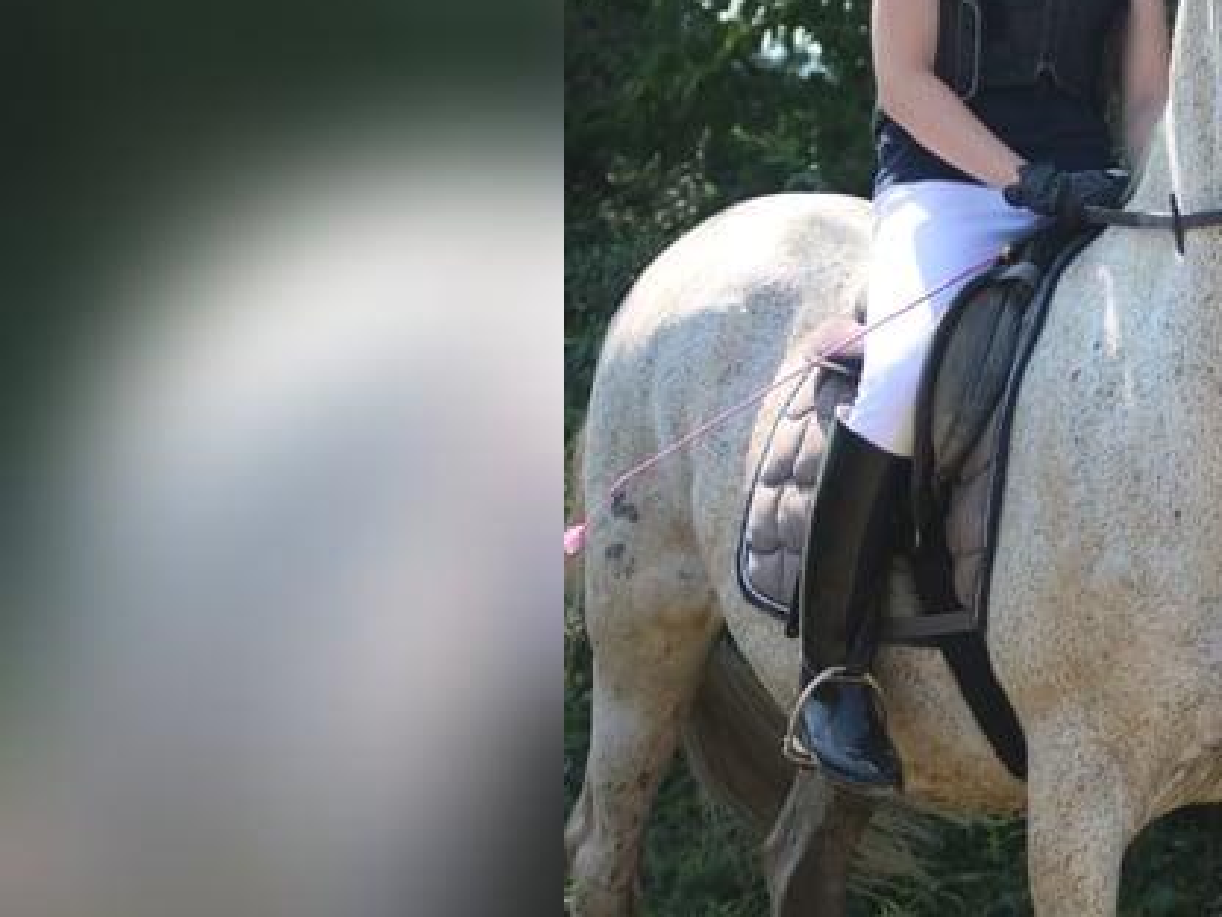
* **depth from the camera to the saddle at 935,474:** 194.1 inches
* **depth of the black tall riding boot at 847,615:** 195.5 inches
